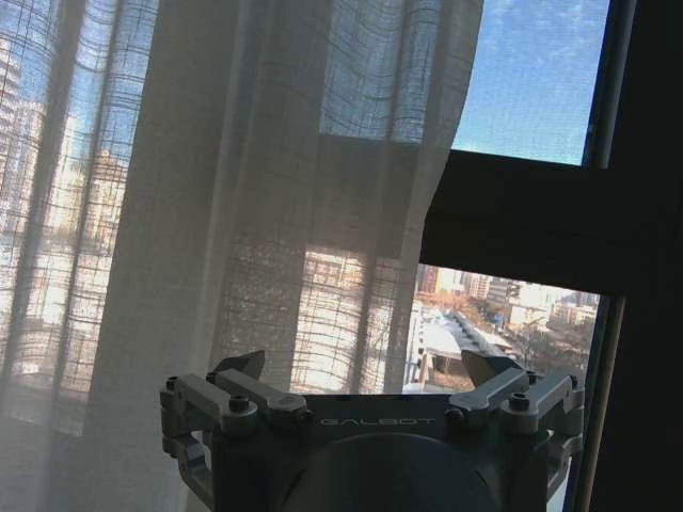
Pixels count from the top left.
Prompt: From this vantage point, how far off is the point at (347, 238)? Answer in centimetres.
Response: 38.0 centimetres.

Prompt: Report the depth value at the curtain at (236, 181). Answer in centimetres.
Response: 38.4 centimetres.

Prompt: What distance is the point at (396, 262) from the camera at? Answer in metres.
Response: 0.380 metres.

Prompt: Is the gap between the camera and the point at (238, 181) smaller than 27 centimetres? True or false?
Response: False.

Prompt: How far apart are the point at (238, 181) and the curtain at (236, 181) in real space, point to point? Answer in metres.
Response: 0.002 metres.

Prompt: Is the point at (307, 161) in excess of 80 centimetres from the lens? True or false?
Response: False.

